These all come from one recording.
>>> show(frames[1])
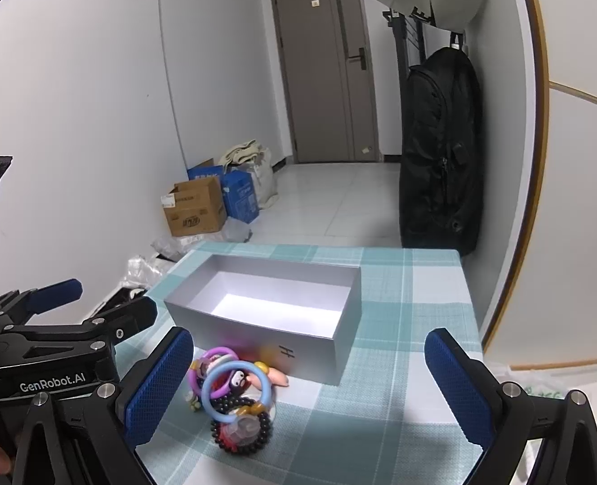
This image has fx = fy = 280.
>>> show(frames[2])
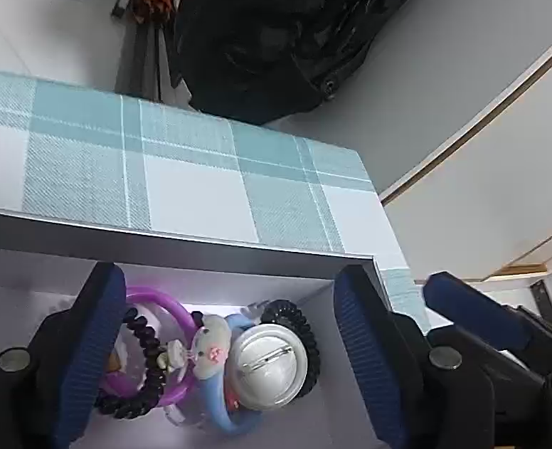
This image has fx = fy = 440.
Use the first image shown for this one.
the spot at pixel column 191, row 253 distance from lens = 465 millimeters
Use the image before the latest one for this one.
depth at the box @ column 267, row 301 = 329 millimeters
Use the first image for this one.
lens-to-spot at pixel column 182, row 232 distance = 1233 millimeters
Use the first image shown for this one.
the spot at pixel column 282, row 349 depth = 213 millimeters
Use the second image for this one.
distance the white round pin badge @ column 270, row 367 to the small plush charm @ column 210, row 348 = 39 millimeters
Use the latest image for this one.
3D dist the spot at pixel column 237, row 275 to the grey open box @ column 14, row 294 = 99 millimeters
